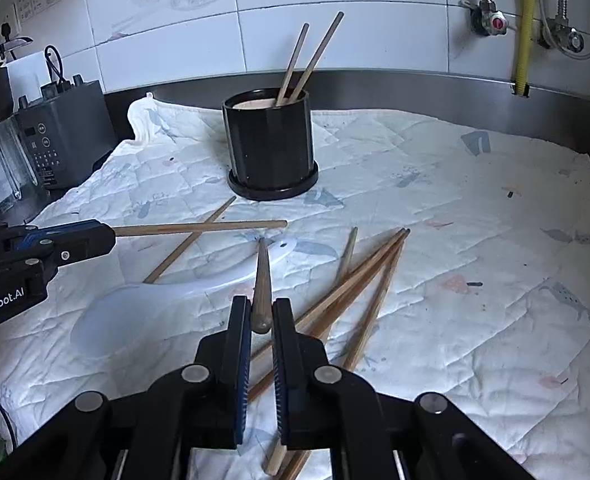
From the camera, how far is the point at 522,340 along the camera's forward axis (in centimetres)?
20.5

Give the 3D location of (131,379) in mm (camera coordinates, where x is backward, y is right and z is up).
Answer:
(-208, -112, -100)

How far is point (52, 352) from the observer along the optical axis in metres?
0.22

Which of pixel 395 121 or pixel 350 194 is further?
pixel 395 121

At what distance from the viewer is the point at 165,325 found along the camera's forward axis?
0.25 m

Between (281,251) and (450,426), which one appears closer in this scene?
(450,426)

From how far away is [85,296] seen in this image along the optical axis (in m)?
0.28

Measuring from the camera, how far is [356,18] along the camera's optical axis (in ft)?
1.39

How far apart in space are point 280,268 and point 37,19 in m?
0.80

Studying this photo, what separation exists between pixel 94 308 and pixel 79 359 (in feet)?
0.18

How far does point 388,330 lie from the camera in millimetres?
232

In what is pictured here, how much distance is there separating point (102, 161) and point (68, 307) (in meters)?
0.36

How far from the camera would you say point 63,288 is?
0.28 m

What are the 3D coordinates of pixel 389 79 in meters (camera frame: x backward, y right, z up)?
(-0.449, 0.143, 0.230)

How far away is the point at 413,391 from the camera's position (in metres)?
0.19

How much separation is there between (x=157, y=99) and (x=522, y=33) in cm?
62.4

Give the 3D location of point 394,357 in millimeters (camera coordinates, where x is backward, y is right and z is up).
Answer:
(-214, 67, -78)

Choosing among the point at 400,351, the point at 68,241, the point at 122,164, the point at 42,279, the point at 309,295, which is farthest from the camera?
the point at 122,164

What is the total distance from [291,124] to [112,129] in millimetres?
396

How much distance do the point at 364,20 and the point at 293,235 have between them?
34.6 centimetres

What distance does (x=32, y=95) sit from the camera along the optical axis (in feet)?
1.56

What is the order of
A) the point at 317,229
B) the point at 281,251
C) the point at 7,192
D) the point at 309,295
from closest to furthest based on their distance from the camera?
the point at 309,295, the point at 281,251, the point at 317,229, the point at 7,192

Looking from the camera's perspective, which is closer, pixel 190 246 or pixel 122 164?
pixel 190 246
